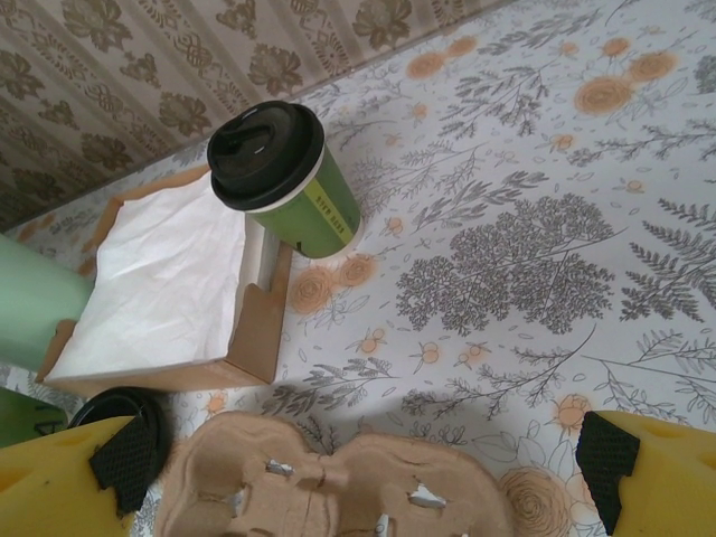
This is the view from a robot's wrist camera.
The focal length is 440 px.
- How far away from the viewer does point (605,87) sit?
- Approximately 34.9 centimeters
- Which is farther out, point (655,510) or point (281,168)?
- Point (281,168)
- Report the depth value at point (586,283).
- Approximately 28.1 centimeters
